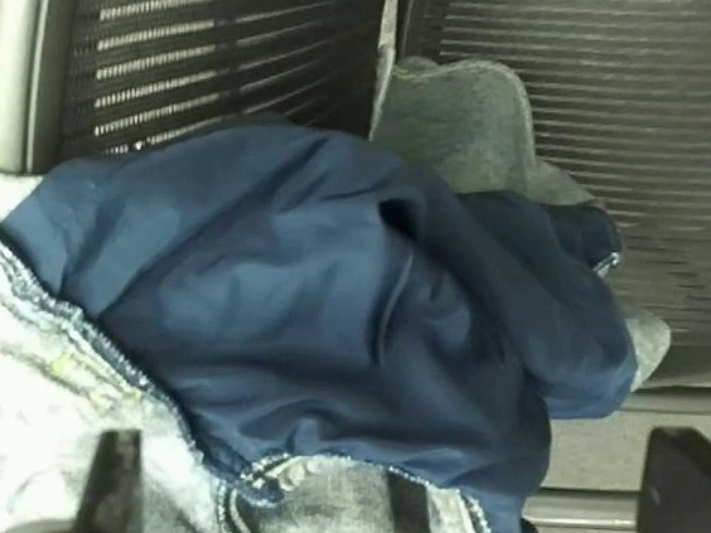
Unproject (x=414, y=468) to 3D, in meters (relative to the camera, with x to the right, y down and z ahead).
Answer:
(0.020, 0.071, 0.329)

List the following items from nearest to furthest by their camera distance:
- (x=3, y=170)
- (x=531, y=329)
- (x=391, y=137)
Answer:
1. (x=3, y=170)
2. (x=531, y=329)
3. (x=391, y=137)

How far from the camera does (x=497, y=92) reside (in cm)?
69.1

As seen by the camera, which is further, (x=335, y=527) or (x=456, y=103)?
(x=456, y=103)

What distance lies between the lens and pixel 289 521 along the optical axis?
39.3cm

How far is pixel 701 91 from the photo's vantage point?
0.844 m

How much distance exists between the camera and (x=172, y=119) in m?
0.373

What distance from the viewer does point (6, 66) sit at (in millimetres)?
292

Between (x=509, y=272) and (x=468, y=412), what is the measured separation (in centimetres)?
11.7

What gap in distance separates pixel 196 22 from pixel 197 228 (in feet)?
0.328

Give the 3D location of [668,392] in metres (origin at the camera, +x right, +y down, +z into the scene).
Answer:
(0.274, 0.114, 0.869)

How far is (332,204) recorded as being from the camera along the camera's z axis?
34.1 cm

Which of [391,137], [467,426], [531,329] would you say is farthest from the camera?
[391,137]

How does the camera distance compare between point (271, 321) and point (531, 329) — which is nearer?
point (271, 321)

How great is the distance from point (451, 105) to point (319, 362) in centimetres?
37.3

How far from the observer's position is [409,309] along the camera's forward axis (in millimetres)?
359

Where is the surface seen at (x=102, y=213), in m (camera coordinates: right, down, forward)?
(-0.084, -0.018, 0.302)

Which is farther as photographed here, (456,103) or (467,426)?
(456,103)

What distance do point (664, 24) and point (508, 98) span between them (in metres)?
0.214

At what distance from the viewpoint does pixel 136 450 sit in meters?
0.140

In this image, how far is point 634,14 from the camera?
2.730ft

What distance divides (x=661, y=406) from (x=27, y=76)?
0.709 metres

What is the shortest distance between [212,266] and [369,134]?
12.76 inches
